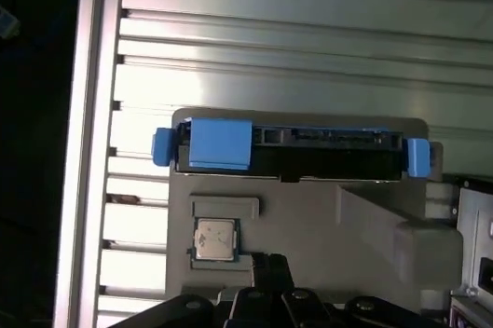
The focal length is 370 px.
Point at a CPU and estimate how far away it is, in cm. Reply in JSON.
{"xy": [217, 239], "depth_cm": 30.0}
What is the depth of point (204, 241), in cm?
30.0
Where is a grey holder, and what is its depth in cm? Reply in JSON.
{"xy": [314, 224], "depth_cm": 31.1}
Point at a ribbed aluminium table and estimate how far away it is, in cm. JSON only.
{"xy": [314, 13], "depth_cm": 31.9}
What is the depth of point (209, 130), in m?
0.157
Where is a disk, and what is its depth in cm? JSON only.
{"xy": [325, 151], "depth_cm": 16.3}
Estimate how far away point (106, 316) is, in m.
0.315
